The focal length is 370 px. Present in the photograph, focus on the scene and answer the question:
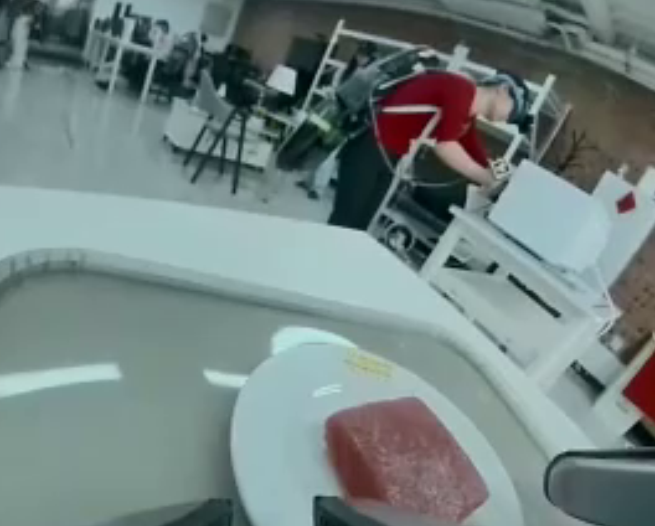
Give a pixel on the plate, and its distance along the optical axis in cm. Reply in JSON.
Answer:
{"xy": [279, 420], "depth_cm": 14.9}

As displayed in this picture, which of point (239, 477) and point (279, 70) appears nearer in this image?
point (239, 477)

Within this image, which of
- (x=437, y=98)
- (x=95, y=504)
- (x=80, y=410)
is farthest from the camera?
(x=437, y=98)

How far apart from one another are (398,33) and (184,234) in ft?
17.15

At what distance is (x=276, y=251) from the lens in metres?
0.33

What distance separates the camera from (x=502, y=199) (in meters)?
1.30

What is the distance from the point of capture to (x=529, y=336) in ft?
3.85

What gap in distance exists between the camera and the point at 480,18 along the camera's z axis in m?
3.73

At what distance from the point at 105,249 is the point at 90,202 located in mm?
76

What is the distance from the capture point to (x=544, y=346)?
1117 mm

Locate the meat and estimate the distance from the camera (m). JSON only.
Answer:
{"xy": [403, 460], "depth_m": 0.143}

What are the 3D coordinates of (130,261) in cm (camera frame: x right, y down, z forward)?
(-11.8, -0.3, 20.7)

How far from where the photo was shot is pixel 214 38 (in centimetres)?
529.5

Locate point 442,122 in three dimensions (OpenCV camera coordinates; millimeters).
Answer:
(437, -529, 1390)

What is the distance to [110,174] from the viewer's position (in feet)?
7.34

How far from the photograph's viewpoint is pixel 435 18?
420.4 centimetres

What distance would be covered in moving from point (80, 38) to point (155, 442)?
6354mm

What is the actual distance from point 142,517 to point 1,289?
130 millimetres

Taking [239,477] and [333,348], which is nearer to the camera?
[239,477]
